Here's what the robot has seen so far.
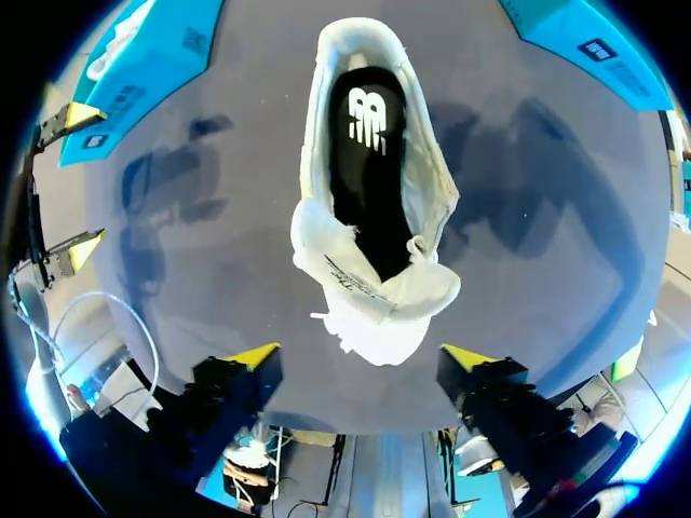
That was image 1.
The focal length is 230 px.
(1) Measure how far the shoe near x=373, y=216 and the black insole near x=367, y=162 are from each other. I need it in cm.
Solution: 4.7 centimetres.
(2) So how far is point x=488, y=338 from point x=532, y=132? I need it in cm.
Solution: 26.5 centimetres.
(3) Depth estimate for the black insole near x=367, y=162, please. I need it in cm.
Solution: 17.0 centimetres.
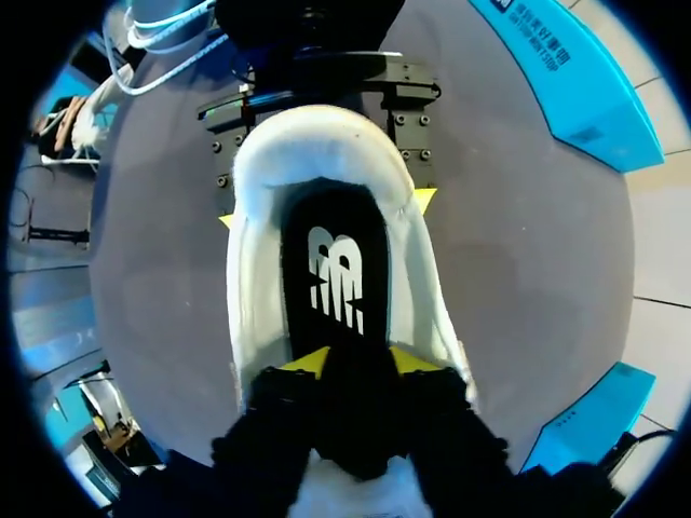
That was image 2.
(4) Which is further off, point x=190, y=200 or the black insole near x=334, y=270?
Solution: Point x=190, y=200.
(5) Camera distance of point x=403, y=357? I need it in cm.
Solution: 9.6 centimetres.
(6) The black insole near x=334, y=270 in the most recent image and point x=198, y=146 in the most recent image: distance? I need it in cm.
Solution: 18.2 centimetres.
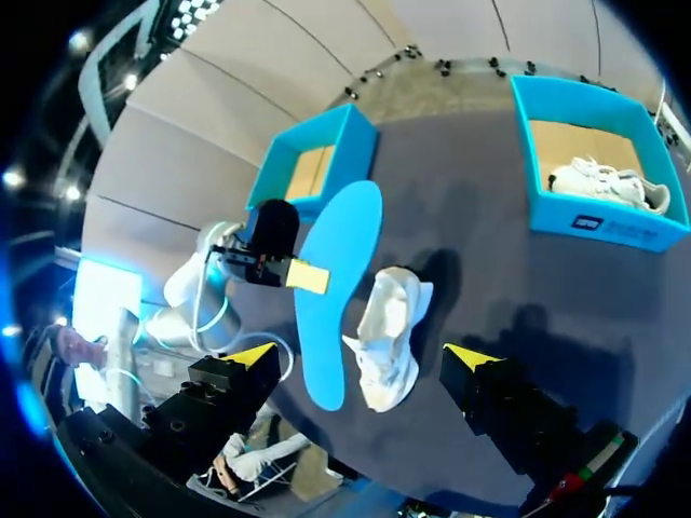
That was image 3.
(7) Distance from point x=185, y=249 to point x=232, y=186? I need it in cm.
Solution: 66.0 centimetres.
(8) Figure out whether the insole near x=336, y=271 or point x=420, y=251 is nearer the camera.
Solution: The insole near x=336, y=271.
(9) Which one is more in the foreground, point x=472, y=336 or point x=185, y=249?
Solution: Point x=472, y=336.
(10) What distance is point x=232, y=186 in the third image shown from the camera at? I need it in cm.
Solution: 156.0 centimetres.
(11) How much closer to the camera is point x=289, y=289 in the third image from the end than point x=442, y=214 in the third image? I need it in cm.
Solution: 20.0 centimetres.
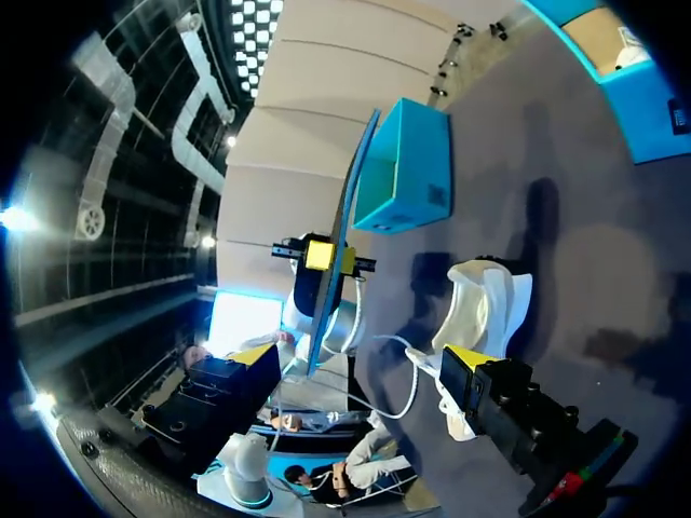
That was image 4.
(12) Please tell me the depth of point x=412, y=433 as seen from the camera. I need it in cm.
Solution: 45.5 centimetres.
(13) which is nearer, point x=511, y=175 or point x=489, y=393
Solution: Point x=489, y=393.
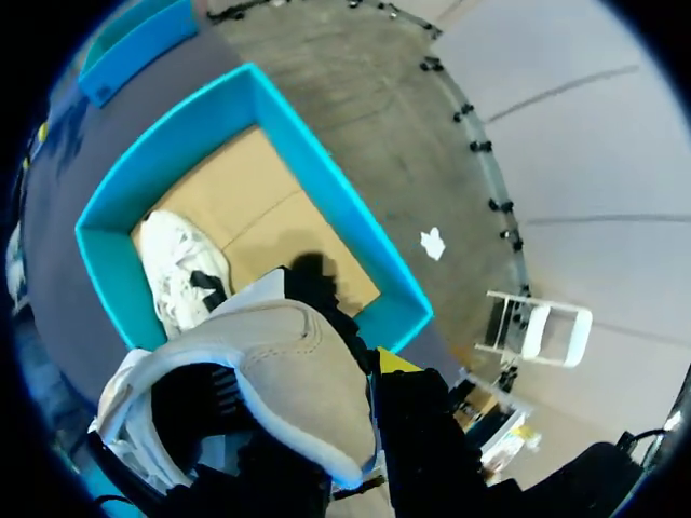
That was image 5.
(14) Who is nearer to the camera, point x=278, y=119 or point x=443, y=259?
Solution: Point x=278, y=119.
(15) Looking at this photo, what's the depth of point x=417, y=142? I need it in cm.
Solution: 125.8 centimetres.
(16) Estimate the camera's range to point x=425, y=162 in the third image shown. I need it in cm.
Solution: 49.8 centimetres.
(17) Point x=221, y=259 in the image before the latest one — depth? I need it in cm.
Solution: 181.7 centimetres.
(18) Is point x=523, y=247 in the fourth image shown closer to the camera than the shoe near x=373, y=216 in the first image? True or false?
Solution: False.
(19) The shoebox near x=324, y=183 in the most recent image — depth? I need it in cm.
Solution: 23.9 centimetres.
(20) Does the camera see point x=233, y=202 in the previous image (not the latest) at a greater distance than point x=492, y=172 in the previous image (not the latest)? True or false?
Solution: True.
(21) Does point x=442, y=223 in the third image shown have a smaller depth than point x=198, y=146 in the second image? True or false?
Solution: False.
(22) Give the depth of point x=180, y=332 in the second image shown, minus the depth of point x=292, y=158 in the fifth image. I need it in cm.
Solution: -11.0 centimetres.
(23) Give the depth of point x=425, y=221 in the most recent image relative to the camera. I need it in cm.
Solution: 130.2 centimetres.
